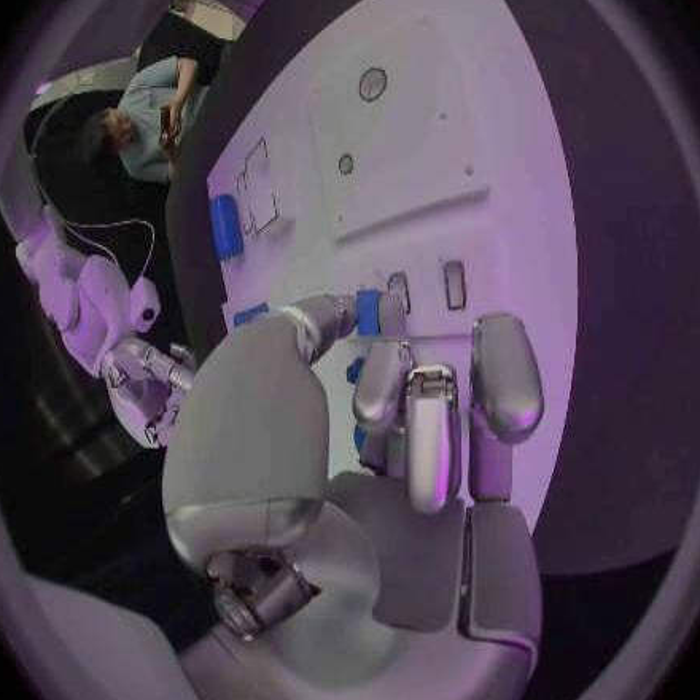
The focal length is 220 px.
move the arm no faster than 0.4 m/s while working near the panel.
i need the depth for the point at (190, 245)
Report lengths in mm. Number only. 347
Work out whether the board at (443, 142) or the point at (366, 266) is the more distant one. point at (366, 266)
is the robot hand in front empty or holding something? it's holding something between its thumb and a finger.
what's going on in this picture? a silvery robot hand is working with small blue pieces over a white panel with holes in it, with another robot arm and a person in the background.
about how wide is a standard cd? about 12 cm across
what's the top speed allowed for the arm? the arm can go up to 0.4 m/s.
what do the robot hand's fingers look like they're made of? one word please metal
